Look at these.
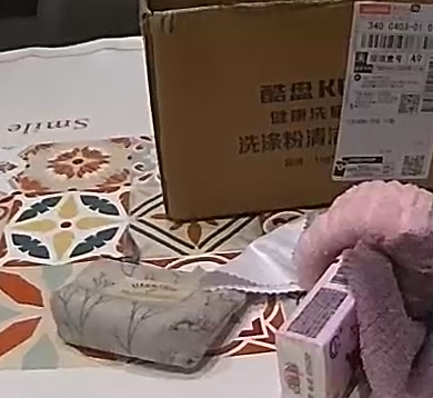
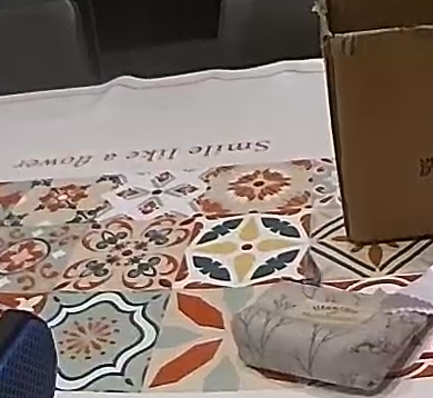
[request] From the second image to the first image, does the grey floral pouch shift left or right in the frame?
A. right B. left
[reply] B. left
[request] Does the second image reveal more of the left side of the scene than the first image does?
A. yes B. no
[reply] A. yes
